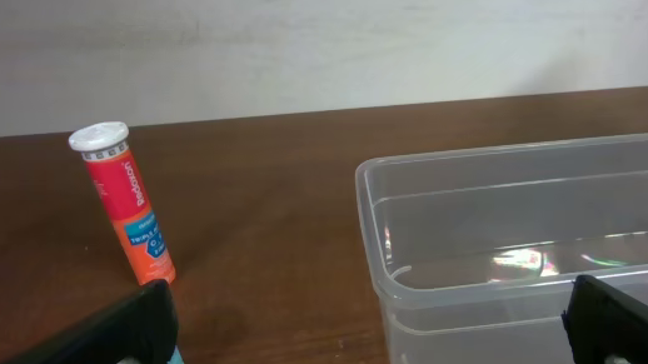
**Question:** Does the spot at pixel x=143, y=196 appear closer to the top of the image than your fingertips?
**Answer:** Yes.

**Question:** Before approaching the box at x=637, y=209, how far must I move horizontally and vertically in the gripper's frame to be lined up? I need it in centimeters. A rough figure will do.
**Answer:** Right 24 centimeters; down 13 centimeters.

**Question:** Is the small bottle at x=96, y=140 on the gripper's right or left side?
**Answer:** Left.

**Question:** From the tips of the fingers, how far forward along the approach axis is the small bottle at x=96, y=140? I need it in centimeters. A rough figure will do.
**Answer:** 16 centimeters.

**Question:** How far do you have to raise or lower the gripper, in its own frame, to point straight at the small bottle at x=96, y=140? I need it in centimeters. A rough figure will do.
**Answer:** Down 3 centimeters.

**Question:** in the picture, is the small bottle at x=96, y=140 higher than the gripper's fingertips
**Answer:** Yes.

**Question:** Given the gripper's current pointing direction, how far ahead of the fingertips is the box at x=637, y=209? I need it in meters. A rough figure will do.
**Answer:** 0.24 meters.

